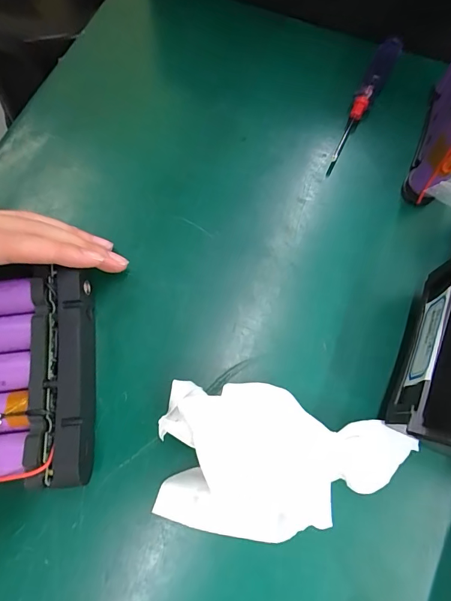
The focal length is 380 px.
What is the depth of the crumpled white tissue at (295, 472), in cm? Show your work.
Edges: (168, 400), (418, 450)
Actual size parallel to the image plane: about 13.5 cm
Apparent size = sqrt((418 - 168)^2 + (450 - 400)^2) = 255 px
Depth = focal length * actual size / apparent size = 380 * 13.5 / 255 = 20.1 cm
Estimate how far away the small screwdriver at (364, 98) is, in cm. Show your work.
Edges: (396, 37), (326, 176)
Actual size parallel to the image plane: about 11.6 cm
Apparent size = sqrt((396 - 326)^2 + (176 - 37)^2) = 156 px
Depth = focal length * actual size / apparent size = 380 * 11.6 / 156 = 28.3 cm
